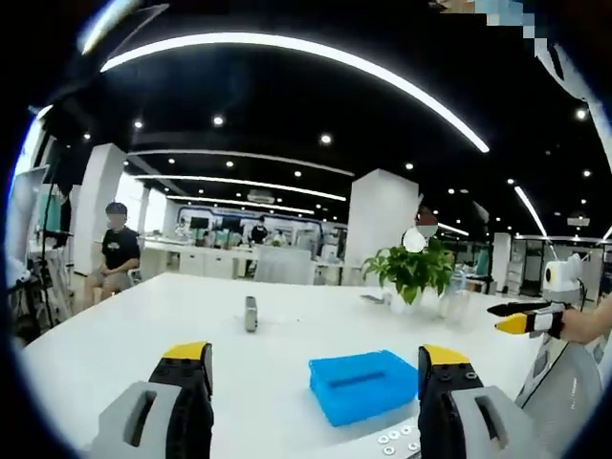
Question: What is the depth value of the point at (x=471, y=309)?
Answer: 0.83 meters.

Question: Let me know the depth of the point at (x=233, y=120).
Answer: 2.29 meters.

Question: Is the point at (x=434, y=120) or the point at (x=378, y=245) the nearer one?
Answer: The point at (x=434, y=120).

Question: From where the camera sits, does the point at (x=358, y=408) lie nearer than the point at (x=369, y=231)?
Answer: Yes.

Question: If I'm looking through this camera, how far away is the point at (x=367, y=357)?
Answer: 0.33 meters.

Question: Quick check: how far is the point at (x=369, y=231) from the point at (x=358, y=408)?
Answer: 3.08 meters.

